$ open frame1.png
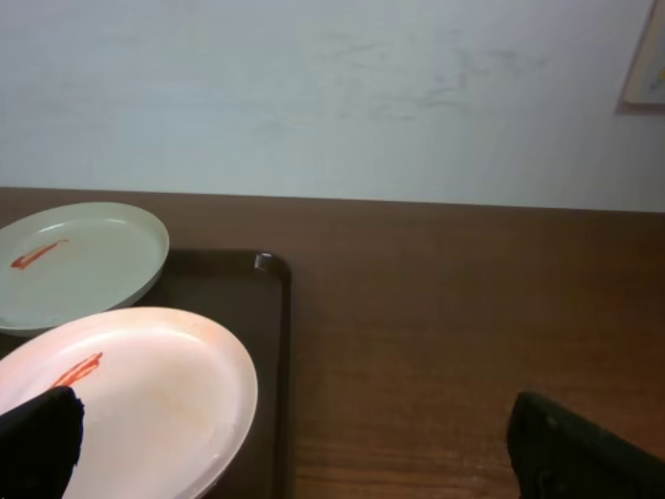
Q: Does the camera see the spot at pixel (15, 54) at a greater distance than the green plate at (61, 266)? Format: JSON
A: {"value": true}
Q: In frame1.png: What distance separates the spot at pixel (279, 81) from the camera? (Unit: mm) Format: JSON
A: {"value_mm": 543}
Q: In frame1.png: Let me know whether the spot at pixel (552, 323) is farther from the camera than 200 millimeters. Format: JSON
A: {"value": true}
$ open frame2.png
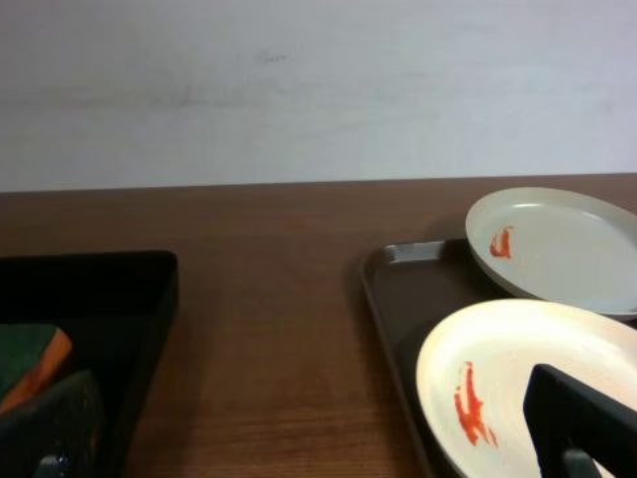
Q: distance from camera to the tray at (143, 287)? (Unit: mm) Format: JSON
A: {"value_mm": 387}
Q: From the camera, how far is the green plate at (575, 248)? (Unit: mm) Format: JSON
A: {"value_mm": 428}
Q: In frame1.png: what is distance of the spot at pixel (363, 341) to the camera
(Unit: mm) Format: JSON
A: {"value_mm": 369}
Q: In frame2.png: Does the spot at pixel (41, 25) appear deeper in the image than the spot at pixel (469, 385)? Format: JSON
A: {"value": true}
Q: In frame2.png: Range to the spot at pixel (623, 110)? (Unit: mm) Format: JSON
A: {"value_mm": 580}
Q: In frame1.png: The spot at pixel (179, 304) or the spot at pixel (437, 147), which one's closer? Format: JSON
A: {"value": "spot at pixel (179, 304)"}
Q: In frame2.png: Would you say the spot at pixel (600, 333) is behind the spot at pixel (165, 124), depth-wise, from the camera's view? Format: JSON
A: {"value": false}
